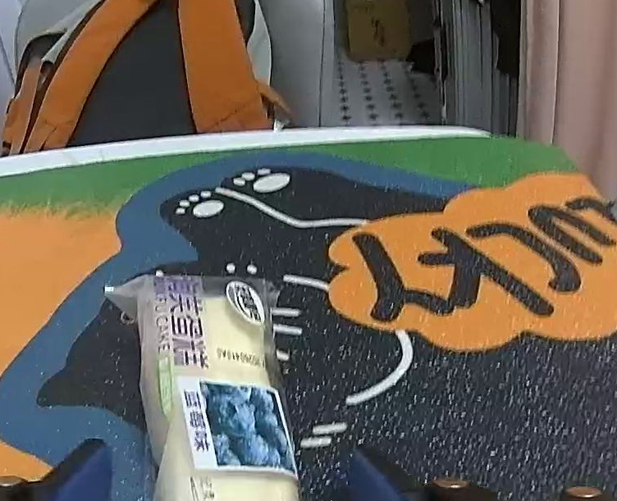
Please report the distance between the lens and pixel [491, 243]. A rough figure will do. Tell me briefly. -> Its depth is about 27 cm.
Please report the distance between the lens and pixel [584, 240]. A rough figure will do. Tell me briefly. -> Its depth is about 27 cm.
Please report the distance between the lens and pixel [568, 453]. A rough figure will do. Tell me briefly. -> Its depth is about 18 cm.
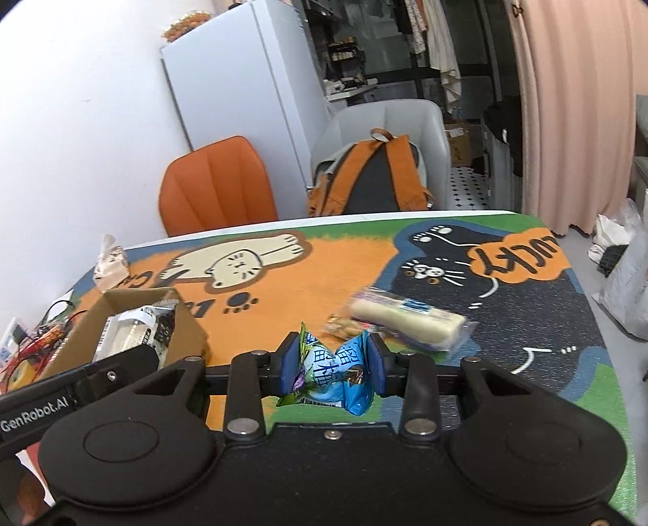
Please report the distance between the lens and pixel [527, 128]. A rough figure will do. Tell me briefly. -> Its depth is about 116 cm.
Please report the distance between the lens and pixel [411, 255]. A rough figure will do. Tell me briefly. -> Its depth is about 42 cm.
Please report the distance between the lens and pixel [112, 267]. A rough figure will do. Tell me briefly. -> Its depth is about 57 cm.
